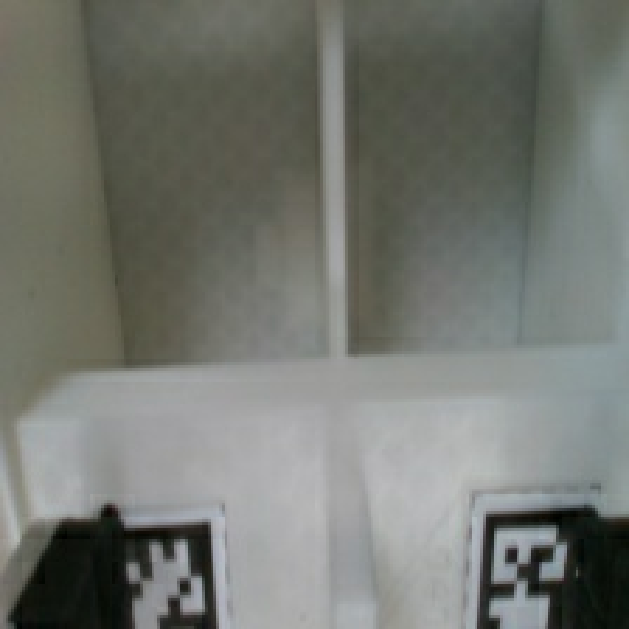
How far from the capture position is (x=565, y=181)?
11.3 cm

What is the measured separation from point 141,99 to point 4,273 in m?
0.058

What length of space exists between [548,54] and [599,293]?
1.61 inches

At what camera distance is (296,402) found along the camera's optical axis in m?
0.083

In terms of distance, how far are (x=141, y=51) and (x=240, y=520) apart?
7.7cm

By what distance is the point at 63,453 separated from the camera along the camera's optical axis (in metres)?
0.072

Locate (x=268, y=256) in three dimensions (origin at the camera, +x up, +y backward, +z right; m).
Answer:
(0.009, -0.132, -0.015)

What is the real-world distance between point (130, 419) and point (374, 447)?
4.3 centimetres

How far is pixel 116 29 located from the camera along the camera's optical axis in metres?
0.118

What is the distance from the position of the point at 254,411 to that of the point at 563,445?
0.194 ft

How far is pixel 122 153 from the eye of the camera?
124 millimetres

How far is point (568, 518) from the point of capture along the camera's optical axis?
8.9 centimetres

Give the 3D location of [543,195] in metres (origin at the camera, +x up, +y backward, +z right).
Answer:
(0.018, -0.123, 0.062)

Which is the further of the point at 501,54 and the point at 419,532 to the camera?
the point at 501,54

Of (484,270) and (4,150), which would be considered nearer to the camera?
(4,150)

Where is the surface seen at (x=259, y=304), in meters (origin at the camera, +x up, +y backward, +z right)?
(0.001, -0.135, -0.018)

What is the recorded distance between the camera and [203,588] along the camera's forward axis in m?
0.083

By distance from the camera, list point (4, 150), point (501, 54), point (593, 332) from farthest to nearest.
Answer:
point (501, 54) → point (593, 332) → point (4, 150)

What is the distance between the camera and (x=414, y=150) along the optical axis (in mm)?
128

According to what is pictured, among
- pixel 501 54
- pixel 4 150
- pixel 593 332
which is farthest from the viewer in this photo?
pixel 501 54

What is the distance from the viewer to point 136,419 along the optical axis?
0.071 metres

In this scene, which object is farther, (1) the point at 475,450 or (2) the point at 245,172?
(2) the point at 245,172
